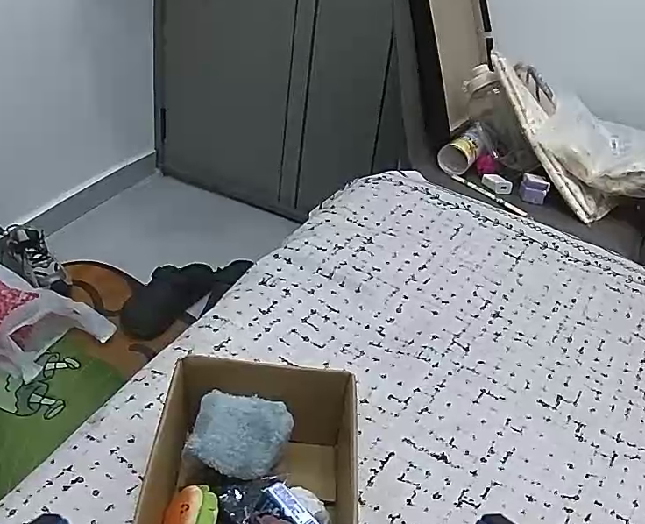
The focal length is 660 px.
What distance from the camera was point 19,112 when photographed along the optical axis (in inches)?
56.58

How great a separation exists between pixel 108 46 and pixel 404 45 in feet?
2.96

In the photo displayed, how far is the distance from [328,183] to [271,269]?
96.8cm

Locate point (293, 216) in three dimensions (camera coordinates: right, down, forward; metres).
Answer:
(-0.082, -0.129, 1.849)

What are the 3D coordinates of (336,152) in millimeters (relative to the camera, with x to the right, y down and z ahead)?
(39, -287, 1699)

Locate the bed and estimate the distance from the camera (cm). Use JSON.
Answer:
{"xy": [500, 326], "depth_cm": 76.6}

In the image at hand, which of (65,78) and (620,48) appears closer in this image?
(620,48)

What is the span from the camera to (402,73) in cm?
113.2

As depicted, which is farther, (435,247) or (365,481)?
(435,247)

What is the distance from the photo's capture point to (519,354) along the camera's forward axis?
722mm

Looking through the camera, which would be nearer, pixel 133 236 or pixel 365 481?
pixel 365 481

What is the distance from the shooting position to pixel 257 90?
5.665 ft

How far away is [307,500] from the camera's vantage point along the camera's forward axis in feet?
1.59

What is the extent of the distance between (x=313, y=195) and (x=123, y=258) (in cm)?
53.9

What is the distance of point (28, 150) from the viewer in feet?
4.95

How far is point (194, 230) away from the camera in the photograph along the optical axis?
1760 millimetres

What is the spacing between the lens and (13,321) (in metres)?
1.19

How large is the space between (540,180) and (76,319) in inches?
37.72
